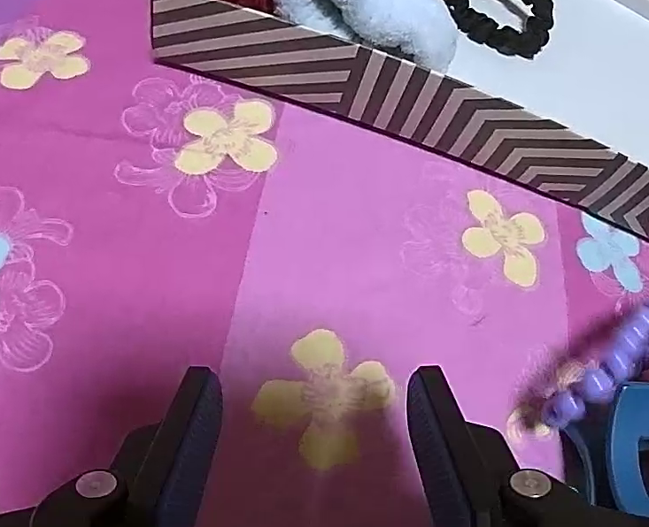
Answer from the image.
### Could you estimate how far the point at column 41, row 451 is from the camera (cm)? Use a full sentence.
From the viewpoint of this photo, the point at column 41, row 451 is 12.9 cm away.

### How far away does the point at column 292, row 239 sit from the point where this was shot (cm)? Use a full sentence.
The range from the camera to the point at column 292, row 239 is 17.7 cm.

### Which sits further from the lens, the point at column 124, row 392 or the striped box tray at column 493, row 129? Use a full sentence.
In this photo, of the striped box tray at column 493, row 129 and the point at column 124, row 392, the more distant one is the striped box tray at column 493, row 129.

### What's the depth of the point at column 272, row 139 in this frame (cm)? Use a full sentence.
The camera sees the point at column 272, row 139 at a depth of 19.4 cm.

